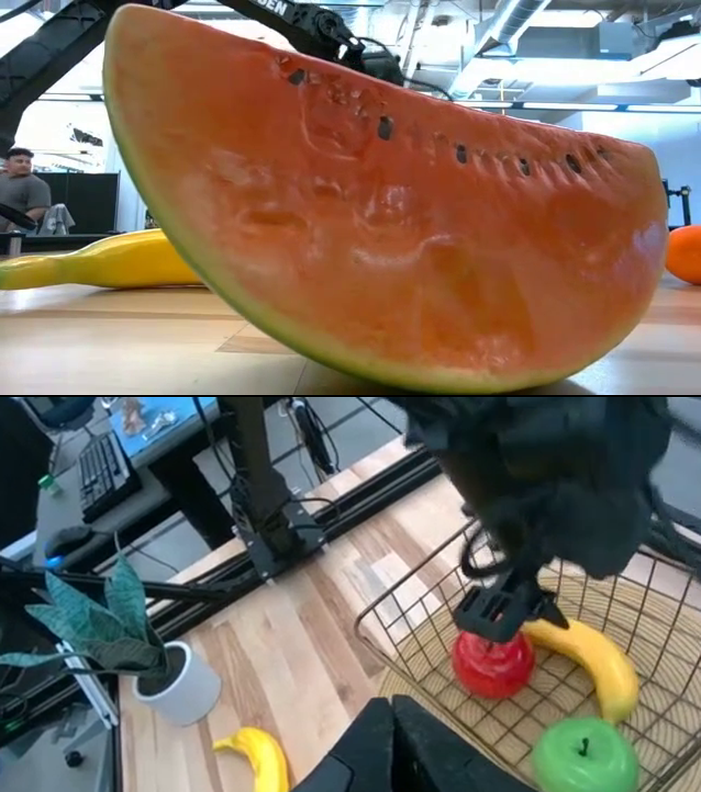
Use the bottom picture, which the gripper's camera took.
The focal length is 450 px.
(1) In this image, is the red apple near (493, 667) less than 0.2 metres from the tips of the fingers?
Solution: no
